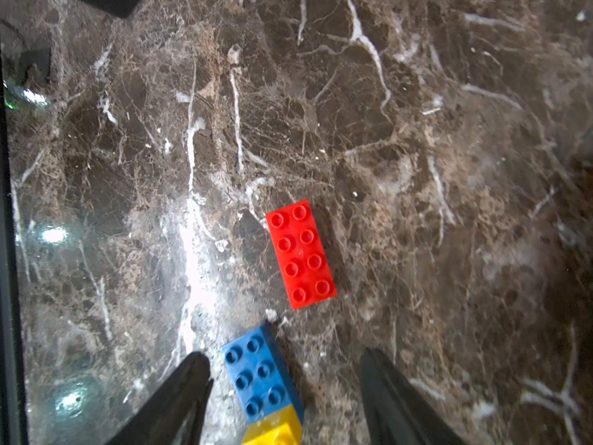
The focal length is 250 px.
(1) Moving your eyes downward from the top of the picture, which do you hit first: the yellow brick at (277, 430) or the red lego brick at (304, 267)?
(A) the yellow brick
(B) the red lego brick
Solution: B
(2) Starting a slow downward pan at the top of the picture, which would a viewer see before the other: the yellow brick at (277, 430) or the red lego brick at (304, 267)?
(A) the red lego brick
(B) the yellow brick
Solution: A
